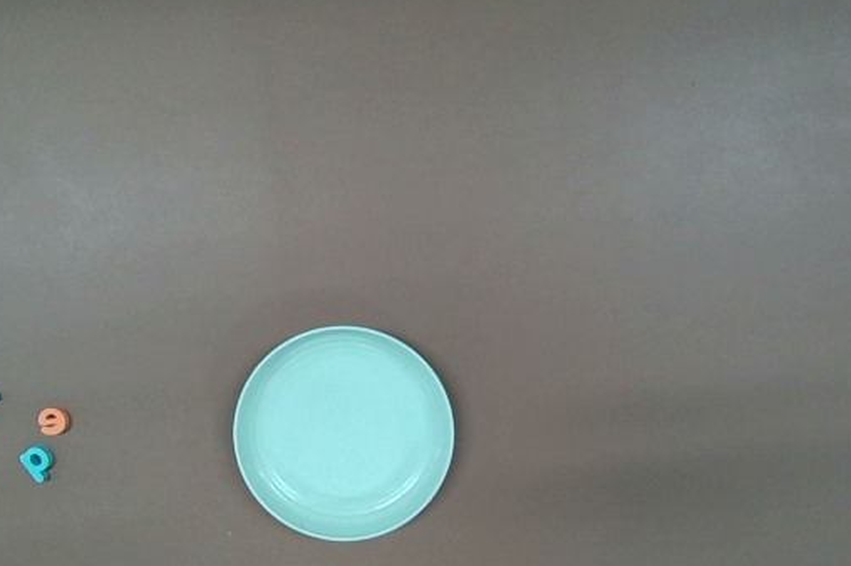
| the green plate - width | 196 mm. |
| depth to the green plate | 600 mm. |
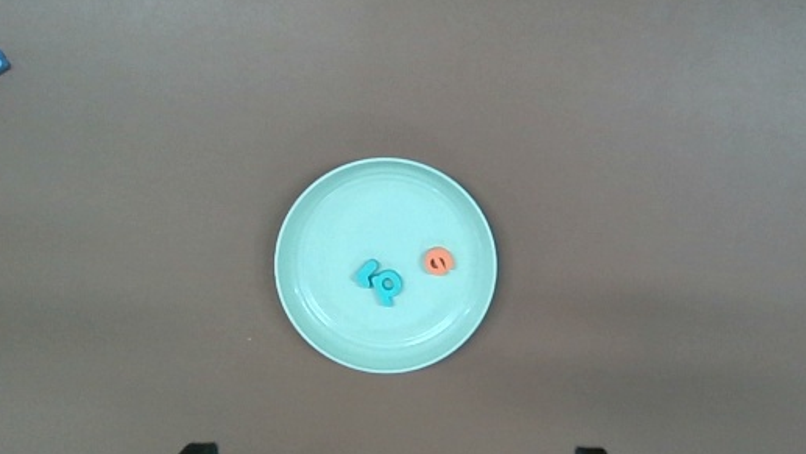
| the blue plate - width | 198 mm. |
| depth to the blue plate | 562 mm. |
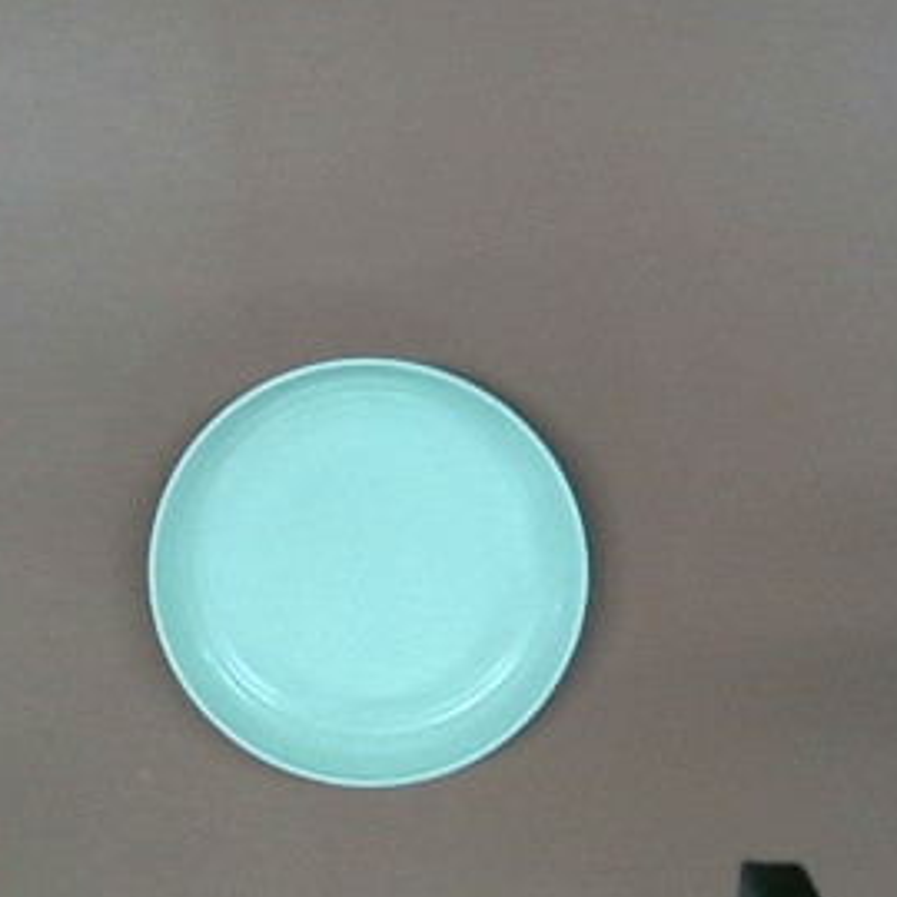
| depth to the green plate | 598 mm. |
